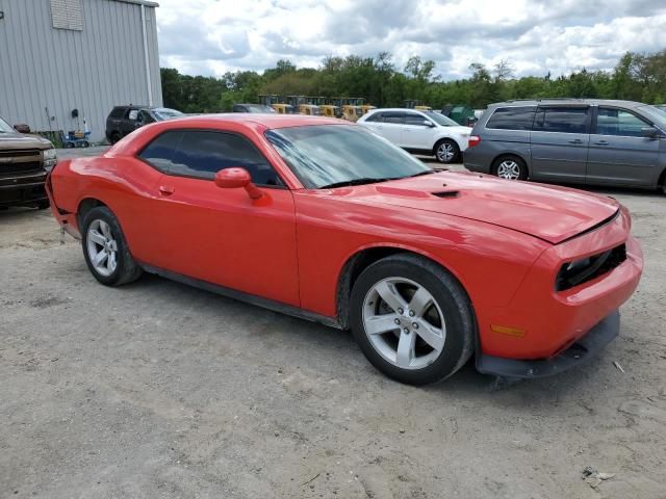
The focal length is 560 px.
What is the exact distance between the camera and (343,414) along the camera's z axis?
2.90m

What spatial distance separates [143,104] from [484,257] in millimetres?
23790

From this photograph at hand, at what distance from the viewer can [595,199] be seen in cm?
351

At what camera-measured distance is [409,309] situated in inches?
119

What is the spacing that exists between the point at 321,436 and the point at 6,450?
148cm

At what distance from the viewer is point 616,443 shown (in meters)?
2.61

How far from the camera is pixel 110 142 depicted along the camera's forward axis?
2116 cm

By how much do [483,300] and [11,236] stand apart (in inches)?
249

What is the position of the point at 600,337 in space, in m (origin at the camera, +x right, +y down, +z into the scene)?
(1.47, 0.48, 3.07)

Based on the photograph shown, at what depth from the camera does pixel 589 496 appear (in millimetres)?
2262

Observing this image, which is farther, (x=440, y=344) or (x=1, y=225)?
(x=1, y=225)

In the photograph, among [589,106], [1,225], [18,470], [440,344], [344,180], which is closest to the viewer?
[18,470]

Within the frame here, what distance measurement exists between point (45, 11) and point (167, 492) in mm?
21876

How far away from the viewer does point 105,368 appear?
11.2ft

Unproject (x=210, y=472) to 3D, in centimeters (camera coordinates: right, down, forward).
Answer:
(-54, 98, 245)

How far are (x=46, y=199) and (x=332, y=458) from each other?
23.5 feet

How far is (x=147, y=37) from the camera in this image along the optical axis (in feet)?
76.3

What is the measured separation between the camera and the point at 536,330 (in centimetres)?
266

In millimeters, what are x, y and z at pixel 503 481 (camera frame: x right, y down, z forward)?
(721, 985, 2369)

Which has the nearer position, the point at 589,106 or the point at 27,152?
the point at 27,152

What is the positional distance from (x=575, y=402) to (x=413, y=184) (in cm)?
161

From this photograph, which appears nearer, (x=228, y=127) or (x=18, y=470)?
(x=18, y=470)

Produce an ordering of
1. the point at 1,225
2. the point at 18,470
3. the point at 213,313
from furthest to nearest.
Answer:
the point at 1,225, the point at 213,313, the point at 18,470
